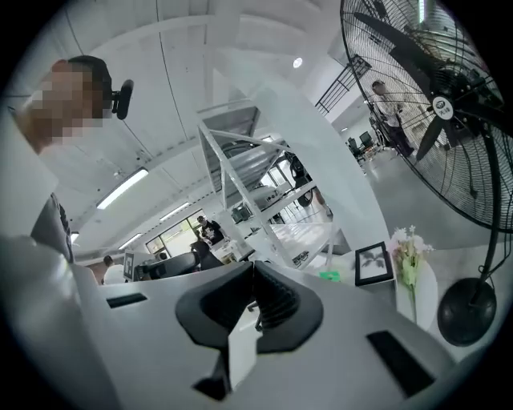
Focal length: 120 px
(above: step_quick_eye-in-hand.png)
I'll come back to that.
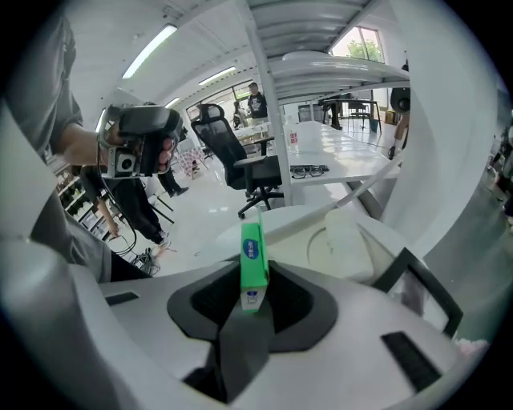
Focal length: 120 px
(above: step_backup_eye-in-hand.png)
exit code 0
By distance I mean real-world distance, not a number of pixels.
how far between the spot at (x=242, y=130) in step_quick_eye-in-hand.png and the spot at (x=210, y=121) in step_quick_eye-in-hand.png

0.439 m.

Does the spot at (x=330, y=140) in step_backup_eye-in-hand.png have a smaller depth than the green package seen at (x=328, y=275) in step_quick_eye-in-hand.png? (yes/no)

No.

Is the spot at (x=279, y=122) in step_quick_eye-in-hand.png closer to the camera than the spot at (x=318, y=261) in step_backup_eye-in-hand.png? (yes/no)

No.

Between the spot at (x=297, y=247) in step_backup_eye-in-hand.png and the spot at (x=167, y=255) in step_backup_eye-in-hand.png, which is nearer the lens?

The spot at (x=297, y=247) in step_backup_eye-in-hand.png.

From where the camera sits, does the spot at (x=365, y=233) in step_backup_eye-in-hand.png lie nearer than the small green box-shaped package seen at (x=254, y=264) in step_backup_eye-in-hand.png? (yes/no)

No.

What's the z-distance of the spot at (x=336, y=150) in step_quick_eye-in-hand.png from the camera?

0.597 m.

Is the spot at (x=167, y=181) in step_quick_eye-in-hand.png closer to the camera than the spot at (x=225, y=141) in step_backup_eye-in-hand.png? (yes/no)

No.

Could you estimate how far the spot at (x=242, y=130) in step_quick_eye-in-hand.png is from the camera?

1.169 m.

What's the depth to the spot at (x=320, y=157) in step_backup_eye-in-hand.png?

0.592 m.

